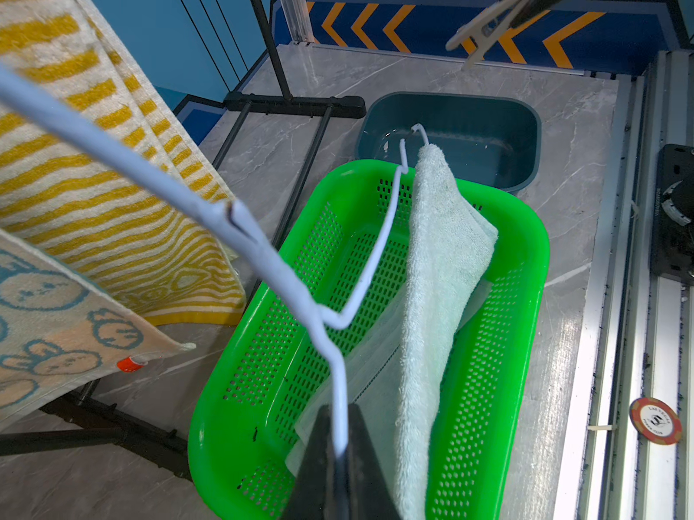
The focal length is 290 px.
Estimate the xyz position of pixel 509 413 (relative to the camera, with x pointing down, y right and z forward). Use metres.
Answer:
(0.115, 0.130, 0.239)

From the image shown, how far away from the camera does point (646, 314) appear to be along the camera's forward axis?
352 millimetres

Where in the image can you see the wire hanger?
(372,264)

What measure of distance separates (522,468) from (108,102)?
0.455 meters

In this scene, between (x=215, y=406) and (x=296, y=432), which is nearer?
(x=215, y=406)

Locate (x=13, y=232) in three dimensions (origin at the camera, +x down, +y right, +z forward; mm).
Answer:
(-19, -242, 206)

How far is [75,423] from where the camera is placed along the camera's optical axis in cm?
38.0

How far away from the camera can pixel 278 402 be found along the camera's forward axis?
1.181ft

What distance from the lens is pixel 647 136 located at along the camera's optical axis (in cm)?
44.8

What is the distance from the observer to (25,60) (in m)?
0.145

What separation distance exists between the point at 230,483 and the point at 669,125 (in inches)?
28.63

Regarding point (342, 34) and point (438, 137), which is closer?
point (438, 137)

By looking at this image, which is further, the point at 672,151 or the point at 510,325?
the point at 672,151

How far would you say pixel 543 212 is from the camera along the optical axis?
41.9 centimetres

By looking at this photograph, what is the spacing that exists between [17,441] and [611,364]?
59.8cm

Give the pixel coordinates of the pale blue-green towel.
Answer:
(433, 278)

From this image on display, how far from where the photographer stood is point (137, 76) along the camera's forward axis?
18.6cm

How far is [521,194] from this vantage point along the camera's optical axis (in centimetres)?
43.4

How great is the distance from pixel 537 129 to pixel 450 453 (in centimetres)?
39.3
